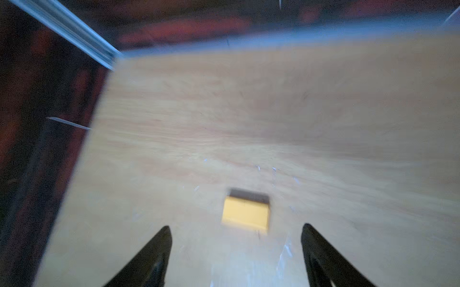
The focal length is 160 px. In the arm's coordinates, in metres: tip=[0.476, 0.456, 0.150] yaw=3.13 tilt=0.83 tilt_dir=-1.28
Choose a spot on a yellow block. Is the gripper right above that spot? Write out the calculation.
Yellow block: pixel (246, 213)
Where the gripper would land: (264, 214)
Gap right in the image ≈ -0.024 m
Gap up in the image ≈ 0.001 m
Image right, in the arm's axes = (cos(yaw), sin(yaw)) = (cos(3.13), sin(3.13)) = (-1.000, 0.012)
Image up, in the arm's axes = (-sin(yaw), cos(yaw)) = (-0.012, -1.000)
Move = gap right × image right + gap up × image up = -0.024 × (-1.000, 0.012) + 0.001 × (-0.012, -1.000) = (0.024, -0.001) m
New position = tip + move = (0.476, 0.456) + (0.024, -0.001) = (0.500, 0.455) m
Distance to move = √(0.024² + (-0.001)²) = 0.024 m
Lined up (within 0.02 m)? 0.024 ≥ 0.02, so no
